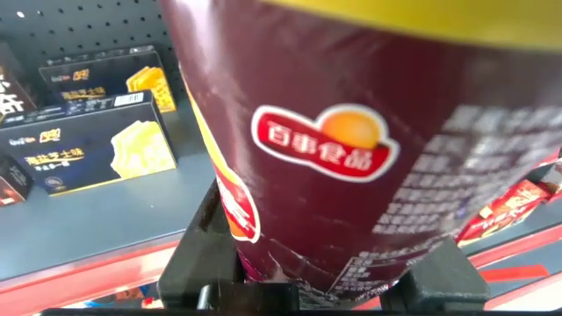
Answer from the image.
Of the held can seen at <352, 150> and the spot at <137, 118>, the more distant from the viewpoint is the spot at <137, 118>.
The range from the camera to the spot at <169, 240> is 31.3 cm.
In camera coordinates, the spot at <299, 244> has a depth of 5.6 cm.
The depth of the spot at <68, 148> is 31.9 cm.
The camera's distance to the spot at <62, 293> comes out to 29.3 cm.
From where the picture was taken, the spot at <187, 261> is about 7.1 cm away.
The Euclidean distance from the held can seen at <352, 150> to the spot at <137, 118> measures 33.2 cm.
The depth of the spot at <110, 190> is 36.2 cm.
